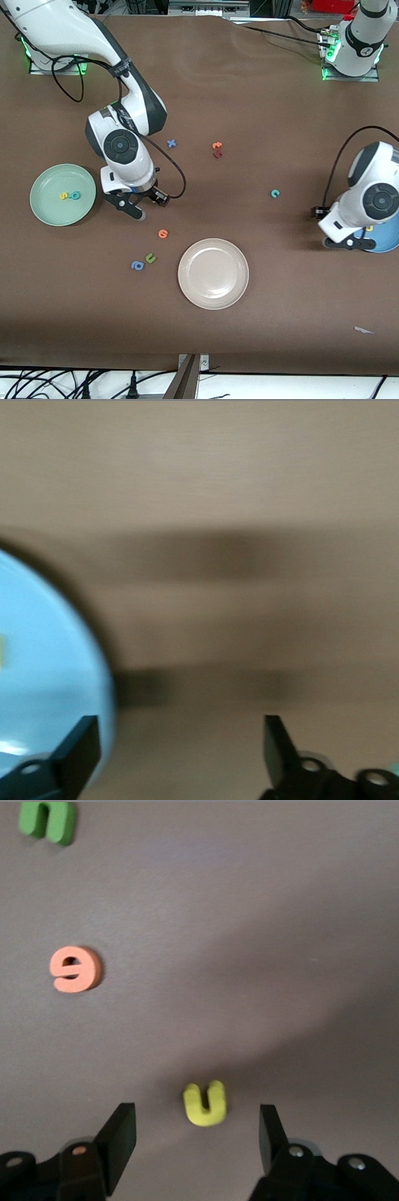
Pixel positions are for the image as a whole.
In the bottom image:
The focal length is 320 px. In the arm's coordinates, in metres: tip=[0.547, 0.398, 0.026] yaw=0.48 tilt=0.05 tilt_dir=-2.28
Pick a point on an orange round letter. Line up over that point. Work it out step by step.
Orange round letter: pixel (75, 967)
Spot straight below the gripper: (203, 1100)
Gap right in the picture ≈ -0.070 m
Gap up in the picture ≈ 0.077 m
Picture right, in the arm's axes = (cos(yaw), sin(yaw)) = (cos(0.48), sin(0.48)) = (0.887, 0.462)
Picture up, in the arm's axes = (-sin(yaw), cos(yaw)) = (-0.462, 0.887)
Move = gap right × picture right + gap up × picture up = -0.070 × (0.887, 0.462) + 0.077 × (-0.462, 0.887) = (-0.098, 0.036) m
New position = tip + move = (0.547, 0.398) + (-0.098, 0.036) = (0.449, 0.434) m
Distance to move = √((-0.098)² + 0.036²) = 0.104 m
Already lined up (within 0.02 m)? 0.104 ≥ 0.02, so no
